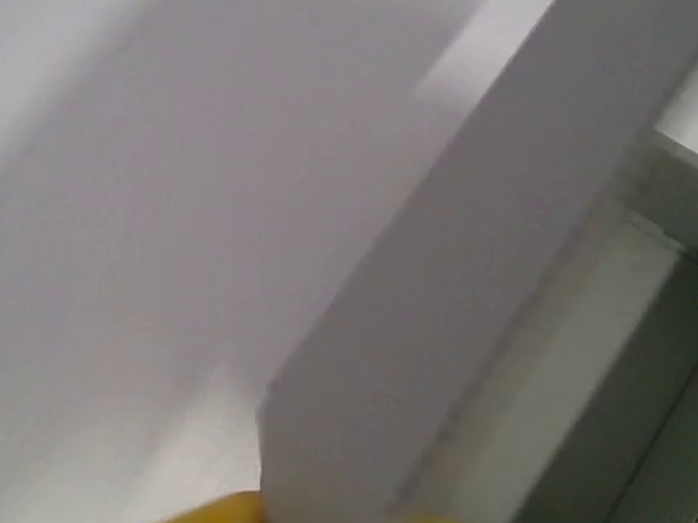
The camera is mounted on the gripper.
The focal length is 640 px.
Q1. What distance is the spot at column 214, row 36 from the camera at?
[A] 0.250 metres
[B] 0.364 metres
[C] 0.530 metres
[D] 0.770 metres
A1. [A] 0.250 metres

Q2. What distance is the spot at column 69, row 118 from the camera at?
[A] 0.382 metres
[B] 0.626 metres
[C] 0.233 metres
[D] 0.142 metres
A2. [C] 0.233 metres

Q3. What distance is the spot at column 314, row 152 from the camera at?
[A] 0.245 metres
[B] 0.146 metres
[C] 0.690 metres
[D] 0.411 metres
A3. [A] 0.245 metres

